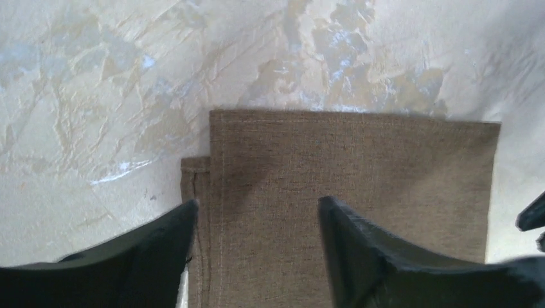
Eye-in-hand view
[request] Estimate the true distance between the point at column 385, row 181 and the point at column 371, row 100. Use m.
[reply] Approximately 0.066 m.
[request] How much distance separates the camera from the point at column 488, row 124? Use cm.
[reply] Approximately 23.2 cm.
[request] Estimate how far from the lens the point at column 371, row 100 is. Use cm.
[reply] Approximately 21.3 cm.
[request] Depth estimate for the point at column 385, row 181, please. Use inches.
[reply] Approximately 8.7 in.
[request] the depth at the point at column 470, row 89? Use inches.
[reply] Approximately 9.2 in.
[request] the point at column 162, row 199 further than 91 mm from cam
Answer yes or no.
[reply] Yes.
